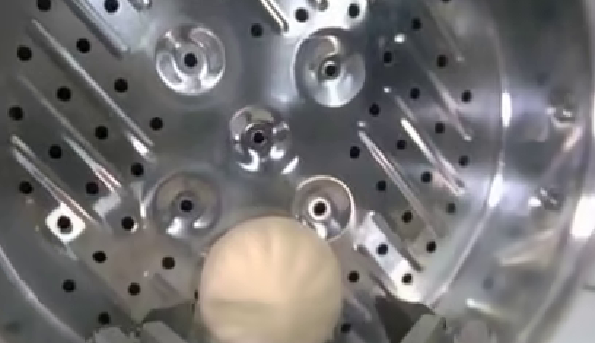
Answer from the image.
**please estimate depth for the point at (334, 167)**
approximately 26.6 centimetres

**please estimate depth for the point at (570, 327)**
approximately 50.2 centimetres

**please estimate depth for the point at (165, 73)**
approximately 24.1 centimetres

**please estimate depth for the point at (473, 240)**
approximately 28.3 centimetres

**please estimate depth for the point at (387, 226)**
approximately 27.6 centimetres

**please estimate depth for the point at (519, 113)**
approximately 27.3 centimetres

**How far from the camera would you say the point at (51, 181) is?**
approximately 23.5 centimetres

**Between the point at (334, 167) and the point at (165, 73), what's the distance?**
approximately 10.1 centimetres

